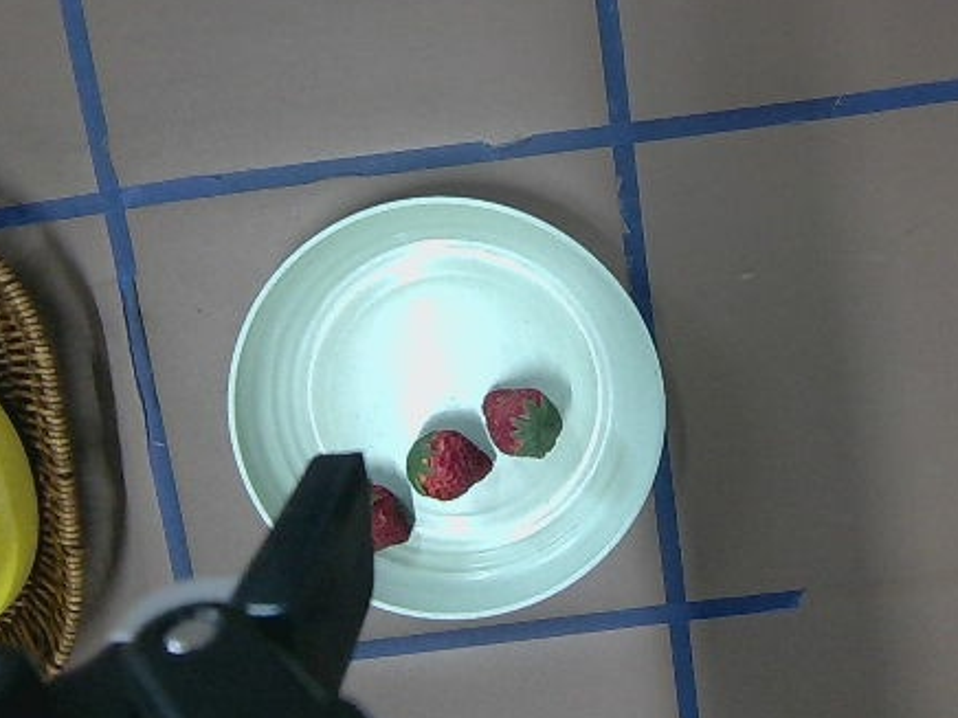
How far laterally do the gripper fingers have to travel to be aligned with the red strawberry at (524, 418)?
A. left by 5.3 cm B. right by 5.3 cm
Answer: A
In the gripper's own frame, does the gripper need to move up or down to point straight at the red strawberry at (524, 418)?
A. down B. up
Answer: A
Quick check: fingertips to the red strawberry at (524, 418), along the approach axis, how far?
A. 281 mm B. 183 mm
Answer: A
